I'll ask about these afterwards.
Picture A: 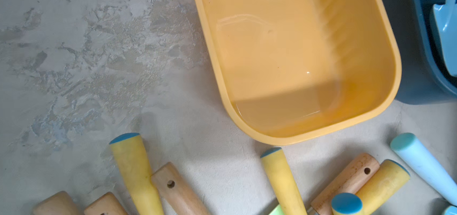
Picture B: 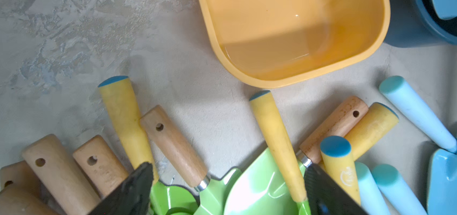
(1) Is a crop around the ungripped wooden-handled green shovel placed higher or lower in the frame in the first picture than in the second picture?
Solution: Lower
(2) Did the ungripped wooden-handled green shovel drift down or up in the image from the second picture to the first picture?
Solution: Down
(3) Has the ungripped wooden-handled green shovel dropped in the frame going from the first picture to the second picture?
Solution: No
